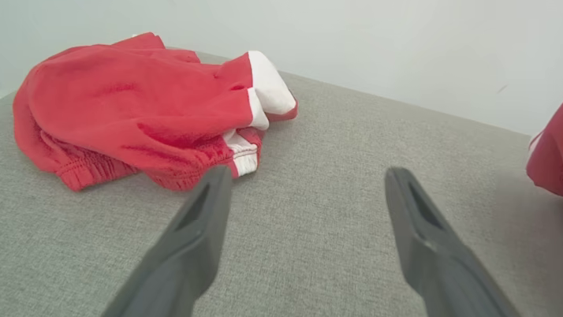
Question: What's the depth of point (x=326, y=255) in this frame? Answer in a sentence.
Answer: That's 23.7 cm.

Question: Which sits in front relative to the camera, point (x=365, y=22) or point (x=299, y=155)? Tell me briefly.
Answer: Point (x=299, y=155), it seems.

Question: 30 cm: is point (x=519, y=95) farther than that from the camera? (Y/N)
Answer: Y

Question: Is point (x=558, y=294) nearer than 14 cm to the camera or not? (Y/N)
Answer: N

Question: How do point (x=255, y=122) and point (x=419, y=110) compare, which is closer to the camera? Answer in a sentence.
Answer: That would be point (x=255, y=122).

